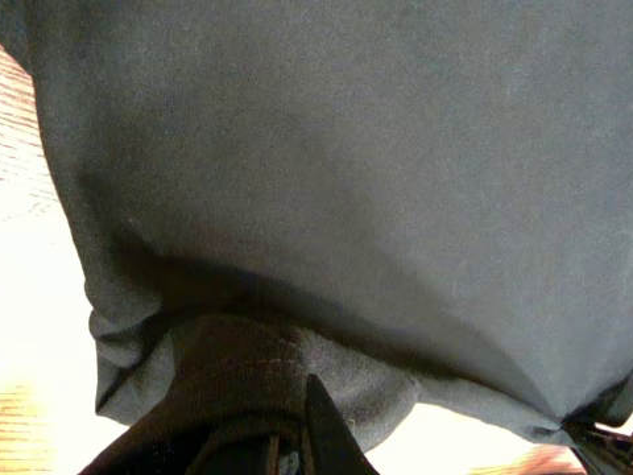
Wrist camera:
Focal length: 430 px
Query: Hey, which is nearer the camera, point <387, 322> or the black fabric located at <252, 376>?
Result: the black fabric located at <252, 376>
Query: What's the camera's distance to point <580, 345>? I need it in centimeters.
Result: 37.4 cm
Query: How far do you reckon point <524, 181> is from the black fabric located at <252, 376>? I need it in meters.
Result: 0.221 m
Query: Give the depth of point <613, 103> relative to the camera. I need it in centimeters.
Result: 24.8 cm
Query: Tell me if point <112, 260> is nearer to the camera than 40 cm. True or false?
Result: true
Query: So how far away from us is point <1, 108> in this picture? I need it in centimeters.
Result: 14.0 cm
